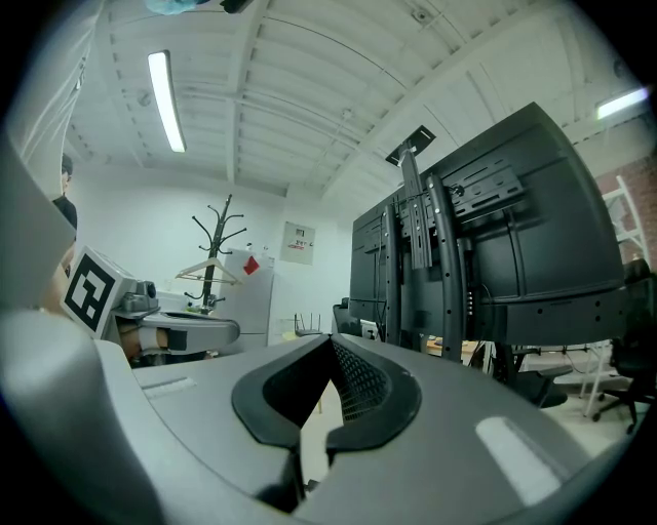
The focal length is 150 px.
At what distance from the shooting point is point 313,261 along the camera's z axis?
225.7 centimetres

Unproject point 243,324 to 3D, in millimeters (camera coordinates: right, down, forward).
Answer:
(-857, 641, 1353)

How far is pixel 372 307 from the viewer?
2.414 feet

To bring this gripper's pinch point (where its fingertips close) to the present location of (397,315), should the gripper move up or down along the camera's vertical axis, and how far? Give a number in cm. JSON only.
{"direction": "down", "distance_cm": 13.0}

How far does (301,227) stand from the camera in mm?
2272

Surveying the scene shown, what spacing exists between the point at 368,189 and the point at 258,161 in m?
1.80

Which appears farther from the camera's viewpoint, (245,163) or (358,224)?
(245,163)

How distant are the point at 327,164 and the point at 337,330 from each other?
2.42 metres

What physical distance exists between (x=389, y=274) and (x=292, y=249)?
179.4 cm

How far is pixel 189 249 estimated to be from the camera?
1.66 meters

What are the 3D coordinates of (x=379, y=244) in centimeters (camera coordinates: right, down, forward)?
(22.0, -7.0, 67.2)

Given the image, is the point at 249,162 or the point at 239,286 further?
the point at 249,162

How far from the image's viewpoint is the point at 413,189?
20.13 inches

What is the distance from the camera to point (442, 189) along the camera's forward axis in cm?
37.3

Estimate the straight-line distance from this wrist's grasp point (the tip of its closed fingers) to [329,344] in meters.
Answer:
0.01

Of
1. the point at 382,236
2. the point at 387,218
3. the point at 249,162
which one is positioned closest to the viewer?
the point at 387,218

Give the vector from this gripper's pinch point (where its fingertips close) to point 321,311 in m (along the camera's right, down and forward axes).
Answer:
(-0.114, 0.690, 2.068)

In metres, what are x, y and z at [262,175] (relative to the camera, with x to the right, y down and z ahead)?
(-1.109, -1.380, 2.224)

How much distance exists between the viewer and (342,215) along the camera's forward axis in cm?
276.3

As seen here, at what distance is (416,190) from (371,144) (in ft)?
4.60

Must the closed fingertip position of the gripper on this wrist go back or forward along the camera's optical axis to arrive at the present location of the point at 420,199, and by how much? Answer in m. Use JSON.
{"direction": "forward", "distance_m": 0.372}

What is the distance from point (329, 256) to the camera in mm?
2404

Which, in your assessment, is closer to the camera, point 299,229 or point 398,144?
point 398,144

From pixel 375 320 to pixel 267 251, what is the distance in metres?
1.39

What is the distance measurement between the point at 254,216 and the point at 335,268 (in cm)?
147.8

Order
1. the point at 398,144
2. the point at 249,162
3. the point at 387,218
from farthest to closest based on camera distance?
1. the point at 249,162
2. the point at 398,144
3. the point at 387,218

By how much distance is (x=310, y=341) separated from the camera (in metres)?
0.09
